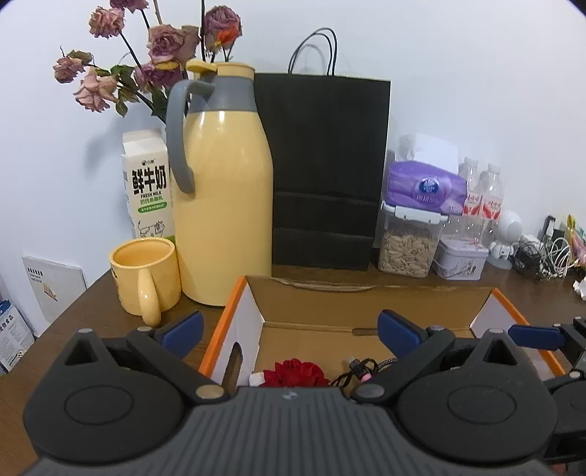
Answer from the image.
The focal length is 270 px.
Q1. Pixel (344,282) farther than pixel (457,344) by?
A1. Relative to pixel (457,344), pixel (344,282) is further back by 364 mm.

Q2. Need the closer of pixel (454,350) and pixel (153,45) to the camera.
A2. In this photo, of pixel (454,350) and pixel (153,45), the one closer to the camera is pixel (454,350).

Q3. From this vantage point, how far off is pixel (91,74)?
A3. As far as I can tell, pixel (91,74) is 265 mm from the camera.

